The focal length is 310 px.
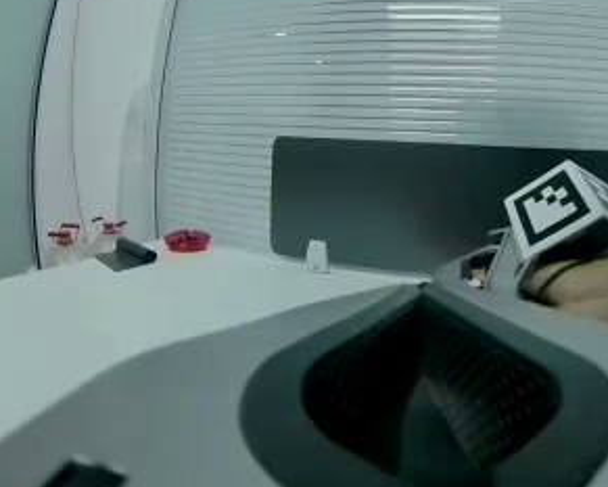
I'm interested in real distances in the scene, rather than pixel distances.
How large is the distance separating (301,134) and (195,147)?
28.6cm

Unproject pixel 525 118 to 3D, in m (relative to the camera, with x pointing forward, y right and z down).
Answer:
(0.435, 0.390, -0.207)

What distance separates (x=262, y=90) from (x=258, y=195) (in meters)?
0.227

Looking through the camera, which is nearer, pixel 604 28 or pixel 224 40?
pixel 604 28

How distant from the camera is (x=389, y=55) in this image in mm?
515

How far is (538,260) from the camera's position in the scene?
18.9 centimetres

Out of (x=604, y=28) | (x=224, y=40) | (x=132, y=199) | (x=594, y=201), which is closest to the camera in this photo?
(x=594, y=201)

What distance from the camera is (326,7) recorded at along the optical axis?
0.544 metres

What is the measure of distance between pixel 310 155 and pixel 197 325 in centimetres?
34.2

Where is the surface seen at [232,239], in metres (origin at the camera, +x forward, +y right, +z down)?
(0.763, -0.160, -0.007)

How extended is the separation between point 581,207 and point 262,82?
0.654m

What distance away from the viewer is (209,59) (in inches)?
27.32

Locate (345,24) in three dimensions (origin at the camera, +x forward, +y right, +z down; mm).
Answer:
(536, 60, -437)

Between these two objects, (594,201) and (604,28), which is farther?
(604,28)

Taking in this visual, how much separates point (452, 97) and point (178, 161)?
66.0 cm

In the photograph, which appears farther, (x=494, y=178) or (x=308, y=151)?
(x=308, y=151)

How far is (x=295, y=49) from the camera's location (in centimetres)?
59.6

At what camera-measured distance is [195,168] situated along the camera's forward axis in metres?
0.771

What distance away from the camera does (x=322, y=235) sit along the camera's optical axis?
24.65 inches

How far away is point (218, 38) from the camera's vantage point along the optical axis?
67.3 cm

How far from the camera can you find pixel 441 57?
18.59 inches

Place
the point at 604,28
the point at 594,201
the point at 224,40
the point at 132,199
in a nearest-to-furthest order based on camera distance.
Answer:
the point at 594,201
the point at 604,28
the point at 224,40
the point at 132,199

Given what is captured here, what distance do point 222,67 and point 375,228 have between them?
0.510m
